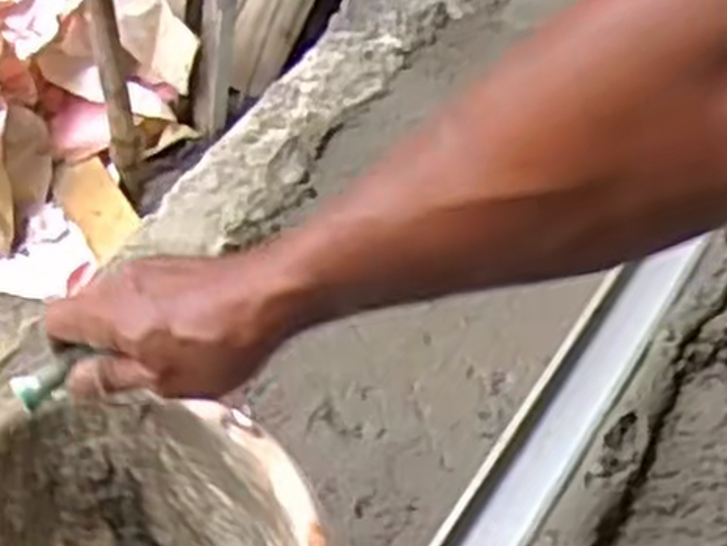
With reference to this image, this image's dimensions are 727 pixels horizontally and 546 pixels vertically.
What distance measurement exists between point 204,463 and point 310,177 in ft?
2.221

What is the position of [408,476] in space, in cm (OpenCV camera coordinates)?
(4.6, 20.6, 111.7)

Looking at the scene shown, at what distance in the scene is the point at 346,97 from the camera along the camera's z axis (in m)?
1.554

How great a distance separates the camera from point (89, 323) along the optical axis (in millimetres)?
522

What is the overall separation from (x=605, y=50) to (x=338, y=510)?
77.8cm

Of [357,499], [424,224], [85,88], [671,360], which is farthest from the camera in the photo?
[85,88]

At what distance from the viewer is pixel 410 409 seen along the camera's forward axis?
3.874 feet

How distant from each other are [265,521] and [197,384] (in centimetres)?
29.3

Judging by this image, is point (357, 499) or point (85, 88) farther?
point (85, 88)

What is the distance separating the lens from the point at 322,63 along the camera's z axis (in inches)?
62.04

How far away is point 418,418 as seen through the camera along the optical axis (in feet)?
3.853

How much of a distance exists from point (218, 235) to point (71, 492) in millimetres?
572

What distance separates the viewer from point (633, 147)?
1.214 feet

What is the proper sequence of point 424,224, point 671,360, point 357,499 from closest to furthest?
point 424,224, point 357,499, point 671,360

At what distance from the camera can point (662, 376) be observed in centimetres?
118.7

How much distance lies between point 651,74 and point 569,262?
8.4cm

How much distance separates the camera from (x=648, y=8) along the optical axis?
0.356 meters

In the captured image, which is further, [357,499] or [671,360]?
[671,360]

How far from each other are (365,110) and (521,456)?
0.615 m

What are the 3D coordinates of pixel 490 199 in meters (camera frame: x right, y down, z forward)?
(0.044, -0.026, 0.403)

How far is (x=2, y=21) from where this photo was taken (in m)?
1.556

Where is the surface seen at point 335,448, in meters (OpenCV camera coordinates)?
(-0.029, 0.181, 1.139)

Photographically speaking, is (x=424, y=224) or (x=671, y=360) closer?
(x=424, y=224)
